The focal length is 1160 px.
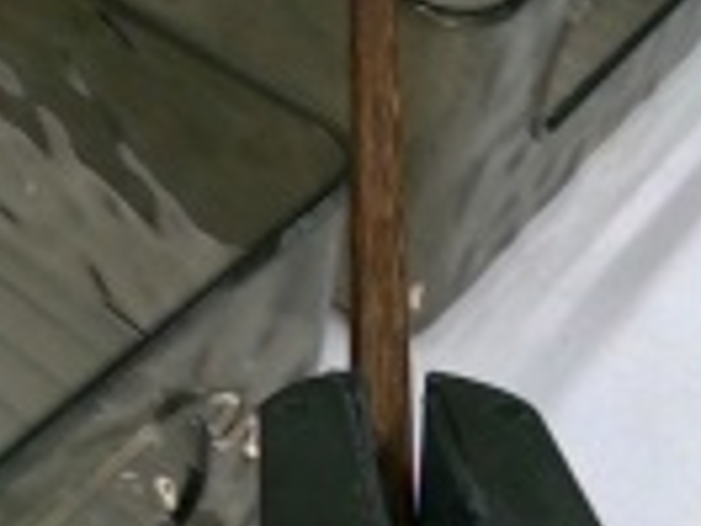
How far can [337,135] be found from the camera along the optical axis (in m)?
0.153

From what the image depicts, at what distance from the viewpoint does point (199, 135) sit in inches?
6.80

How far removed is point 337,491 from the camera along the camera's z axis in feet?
0.280

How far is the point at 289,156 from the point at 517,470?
0.084 metres

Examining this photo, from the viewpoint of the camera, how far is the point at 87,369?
216mm

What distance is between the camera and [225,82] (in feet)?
0.535

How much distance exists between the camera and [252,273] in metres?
0.138

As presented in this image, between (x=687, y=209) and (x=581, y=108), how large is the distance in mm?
45

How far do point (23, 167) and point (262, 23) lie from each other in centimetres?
5.4

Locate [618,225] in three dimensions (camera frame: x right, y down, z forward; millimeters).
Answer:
(59, -8, 262)

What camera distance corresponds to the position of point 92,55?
18.0 cm

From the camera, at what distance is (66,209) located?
0.212 metres

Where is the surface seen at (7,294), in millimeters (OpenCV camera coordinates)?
(-68, 6, 226)

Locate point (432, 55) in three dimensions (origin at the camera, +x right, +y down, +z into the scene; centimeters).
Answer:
(1.2, -3.1, 17.9)

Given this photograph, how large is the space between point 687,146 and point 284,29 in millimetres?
129

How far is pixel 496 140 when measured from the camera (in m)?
0.206

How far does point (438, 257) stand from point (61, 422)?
4.37 inches
